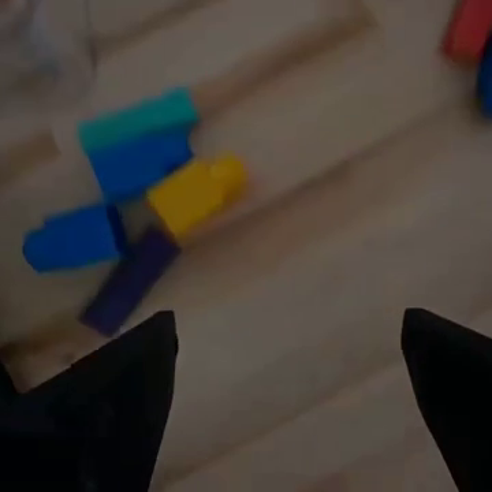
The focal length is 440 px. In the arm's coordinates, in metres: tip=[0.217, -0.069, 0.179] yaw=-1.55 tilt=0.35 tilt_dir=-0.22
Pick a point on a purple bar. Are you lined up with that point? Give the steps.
Purple bar: at (126, 282)
Going straight down, the gripper lands at: (246, 275)
Offset right in the picture: about -0.078 m
Offset up in the picture: about -0.003 m
Picture right, in the arm's axes = (cos(yaw), sin(yaw)) = (cos(-1.55), sin(-1.55)) = (0.021, -1.000)
Picture up, in the arm's axes = (-sin(yaw), cos(yaw)) = (1.000, 0.021)
Move = offset right * picture right + offset up * picture up = -0.078 * (0.021, -1.000) + (-0.003) * (1.000, 0.021) = (-0.005, 0.078) m
Target = tip + move = (0.217, -0.069) + (-0.005, 0.078) = (0.212, 0.009) m
Distance to move = sqrt((-0.005)^2 + 0.078^2) = 0.078 m
Lined up (within 0.02 m)? 0.078 >= 0.02, so no
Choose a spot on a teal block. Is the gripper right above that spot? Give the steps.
Teal block: at (135, 120)
Going straight down, the gripper lands at: (246, 275)
Offset right in the picture: about -0.068 m
Offset up in the picture: about 0.096 m
Picture right, in the arm's axes = (cos(yaw), sin(yaw)) = (cos(-1.55), sin(-1.55)) = (0.021, -1.000)
Picture up, in the arm's axes = (-sin(yaw), cos(yaw)) = (1.000, 0.021)
Move = offset right * picture right + offset up * picture up = -0.068 * (0.021, -1.000) + 0.096 * (1.000, 0.021) = (0.095, 0.070) m
Target = tip + move = (0.217, -0.069) + (0.095, 0.070) = (0.312, 0.001) m
Distance to move = sqrt(0.095^2 + 0.070^2) = 0.118 m
Lined up (within 0.02 m)? 0.118 >= 0.02, so no
